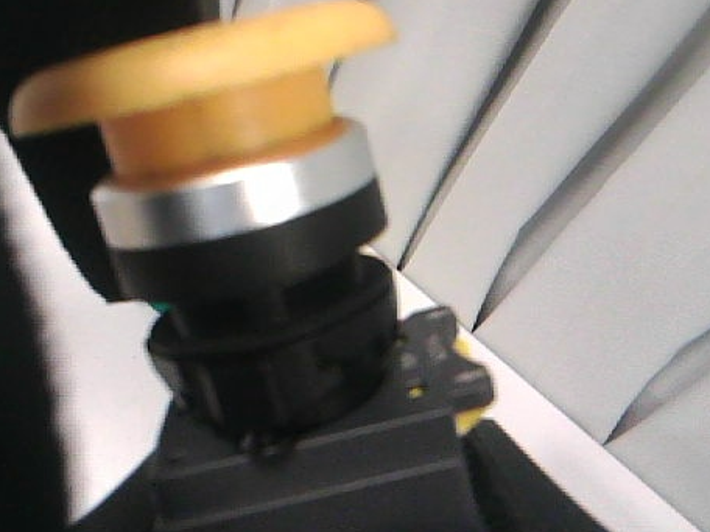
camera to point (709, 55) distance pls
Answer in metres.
Maybe 0.437 m.
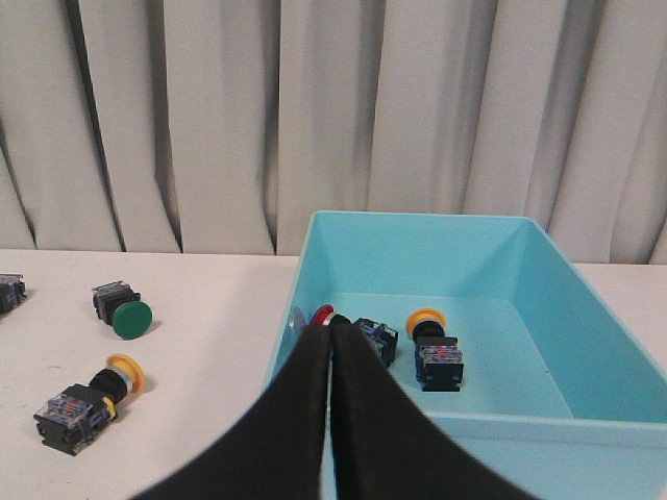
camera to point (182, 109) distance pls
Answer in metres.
Maybe 0.594 m.
